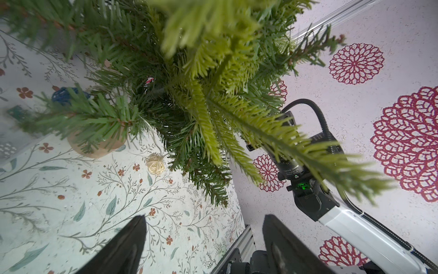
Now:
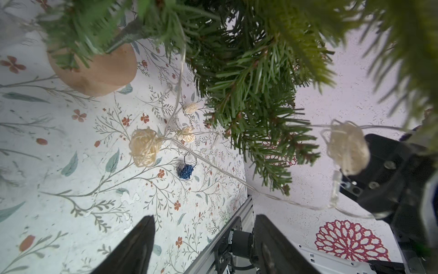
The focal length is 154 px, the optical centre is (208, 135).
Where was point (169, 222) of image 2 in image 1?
[162, 257]
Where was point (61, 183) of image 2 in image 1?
[73, 227]
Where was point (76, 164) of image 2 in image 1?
[84, 211]
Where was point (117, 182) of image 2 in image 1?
[115, 223]
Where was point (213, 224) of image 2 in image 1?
[208, 257]
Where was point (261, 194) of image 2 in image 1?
[259, 221]
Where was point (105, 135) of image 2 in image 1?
[105, 186]
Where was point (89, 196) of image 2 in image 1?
[93, 236]
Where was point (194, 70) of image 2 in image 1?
[161, 136]
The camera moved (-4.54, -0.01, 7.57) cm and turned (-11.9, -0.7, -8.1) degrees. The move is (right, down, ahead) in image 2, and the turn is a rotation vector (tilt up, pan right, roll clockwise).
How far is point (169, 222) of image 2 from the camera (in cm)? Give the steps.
Same point in image 1: (162, 257)
Lens distortion: small, but non-square pixels can throw off triangulation
Depth ≈ 28.0 cm
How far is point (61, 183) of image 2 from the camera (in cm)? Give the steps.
Same point in image 1: (73, 227)
Lens distortion: small, but non-square pixels can throw off triangulation
Depth ≈ 16.1 cm
